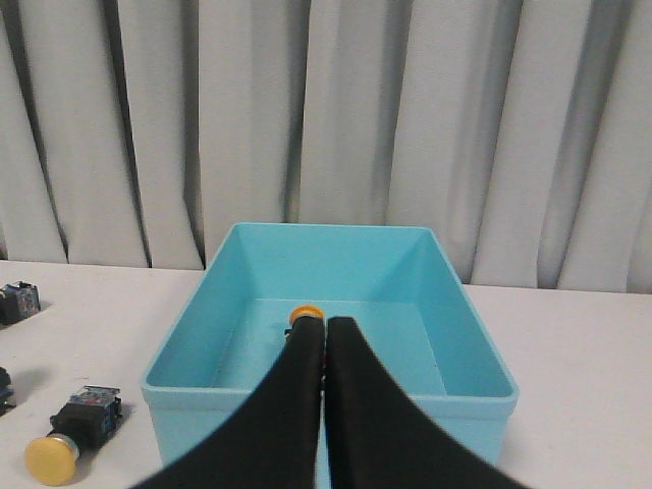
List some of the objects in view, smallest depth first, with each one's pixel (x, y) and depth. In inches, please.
black motor with yellow cap: [92, 415], 15.5 in
light blue bin: [409, 303], 24.2 in
gray curtain: [133, 132], 24.4 in

